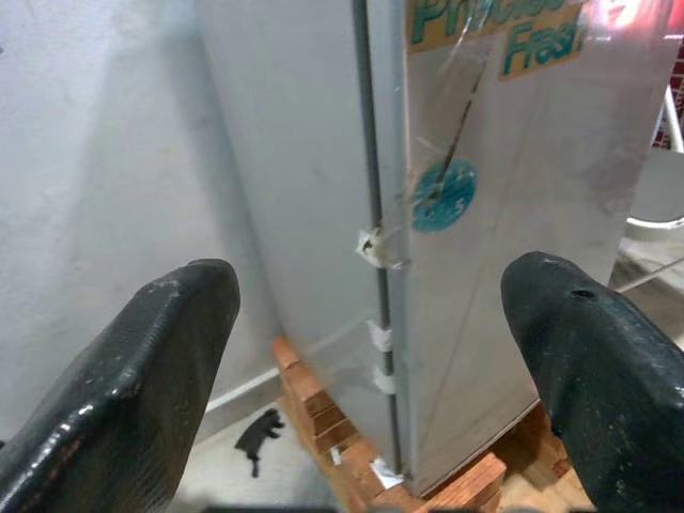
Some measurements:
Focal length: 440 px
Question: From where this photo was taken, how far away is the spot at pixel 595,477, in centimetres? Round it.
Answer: Approximately 7 centimetres.

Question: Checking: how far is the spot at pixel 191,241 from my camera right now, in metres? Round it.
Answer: Approximately 0.81 metres.

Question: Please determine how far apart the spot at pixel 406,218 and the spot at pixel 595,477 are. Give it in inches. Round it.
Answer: Approximately 12 inches.

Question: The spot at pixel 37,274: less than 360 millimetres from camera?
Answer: Nope.

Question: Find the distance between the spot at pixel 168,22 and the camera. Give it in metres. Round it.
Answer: Approximately 0.64 metres.

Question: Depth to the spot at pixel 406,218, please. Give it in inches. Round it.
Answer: Approximately 14 inches.

